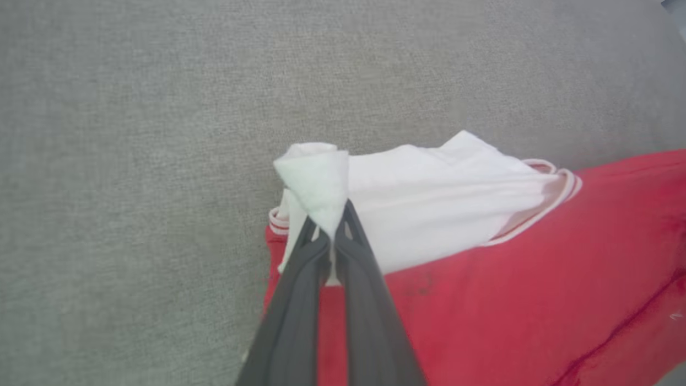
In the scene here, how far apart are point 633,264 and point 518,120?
0.567 ft

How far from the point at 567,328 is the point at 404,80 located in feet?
0.765

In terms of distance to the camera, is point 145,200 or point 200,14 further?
point 200,14

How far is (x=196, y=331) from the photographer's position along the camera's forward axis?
139 millimetres

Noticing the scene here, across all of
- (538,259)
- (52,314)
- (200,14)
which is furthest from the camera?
(538,259)

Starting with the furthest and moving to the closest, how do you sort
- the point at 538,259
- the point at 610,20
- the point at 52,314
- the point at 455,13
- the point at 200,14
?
1. the point at 610,20
2. the point at 455,13
3. the point at 538,259
4. the point at 200,14
5. the point at 52,314

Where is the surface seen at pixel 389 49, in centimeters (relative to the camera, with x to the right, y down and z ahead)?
(3.7, -11.4, 21.0)

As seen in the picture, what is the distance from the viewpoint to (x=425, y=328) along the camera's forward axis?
0.175 m

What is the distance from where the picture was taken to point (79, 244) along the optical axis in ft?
0.438

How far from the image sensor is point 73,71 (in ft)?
0.497

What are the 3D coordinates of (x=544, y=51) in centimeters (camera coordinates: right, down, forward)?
(20.4, -14.3, 26.1)

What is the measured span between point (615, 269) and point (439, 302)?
0.184 metres

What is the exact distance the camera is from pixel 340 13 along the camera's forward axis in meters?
0.209

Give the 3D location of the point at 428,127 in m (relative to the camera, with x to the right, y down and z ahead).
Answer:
(0.064, -0.050, 0.202)

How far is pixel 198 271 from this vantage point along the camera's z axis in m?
0.145

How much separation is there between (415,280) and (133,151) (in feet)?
0.616

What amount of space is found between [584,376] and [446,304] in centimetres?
13.9

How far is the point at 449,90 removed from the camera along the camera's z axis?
8.48 inches

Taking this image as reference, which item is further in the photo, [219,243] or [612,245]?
[612,245]

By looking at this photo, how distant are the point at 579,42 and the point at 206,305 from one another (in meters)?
0.430

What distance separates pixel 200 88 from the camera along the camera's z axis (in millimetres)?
168

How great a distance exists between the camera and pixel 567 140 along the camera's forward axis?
0.784 feet

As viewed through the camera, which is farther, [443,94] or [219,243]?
[443,94]
